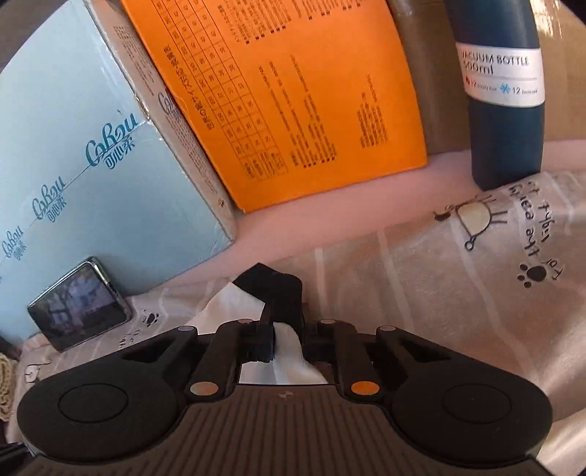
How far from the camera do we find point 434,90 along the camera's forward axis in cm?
17.3

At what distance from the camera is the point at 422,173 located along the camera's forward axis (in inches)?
8.50

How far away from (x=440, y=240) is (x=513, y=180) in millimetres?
90

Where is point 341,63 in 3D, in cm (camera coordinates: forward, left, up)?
(17.3, -4.4, 13.7)

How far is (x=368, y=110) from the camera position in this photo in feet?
0.64

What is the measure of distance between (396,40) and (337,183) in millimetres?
141

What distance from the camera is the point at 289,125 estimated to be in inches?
8.45

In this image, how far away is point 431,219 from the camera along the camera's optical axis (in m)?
0.15

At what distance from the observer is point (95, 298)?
0.22 meters

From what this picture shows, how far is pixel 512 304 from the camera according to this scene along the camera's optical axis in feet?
0.33

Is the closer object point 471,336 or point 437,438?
point 437,438

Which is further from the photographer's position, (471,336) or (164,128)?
(164,128)

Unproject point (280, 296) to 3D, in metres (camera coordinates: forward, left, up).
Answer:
(0.142, 0.002, -0.028)

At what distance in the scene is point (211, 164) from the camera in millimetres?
251

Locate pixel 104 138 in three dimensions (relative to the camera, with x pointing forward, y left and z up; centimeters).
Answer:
(16.3, 13.5, 7.9)

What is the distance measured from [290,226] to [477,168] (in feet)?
0.55

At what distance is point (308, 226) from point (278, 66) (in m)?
0.13

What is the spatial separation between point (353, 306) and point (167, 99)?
21.5cm

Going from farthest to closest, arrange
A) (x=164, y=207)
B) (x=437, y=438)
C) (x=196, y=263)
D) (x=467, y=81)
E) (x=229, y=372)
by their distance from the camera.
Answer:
1. (x=196, y=263)
2. (x=164, y=207)
3. (x=467, y=81)
4. (x=229, y=372)
5. (x=437, y=438)

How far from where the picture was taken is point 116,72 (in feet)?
0.45

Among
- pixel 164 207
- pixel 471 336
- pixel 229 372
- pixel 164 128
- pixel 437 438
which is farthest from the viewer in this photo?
pixel 164 207

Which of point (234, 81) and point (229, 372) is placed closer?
point (229, 372)

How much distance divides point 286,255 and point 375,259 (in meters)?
0.07
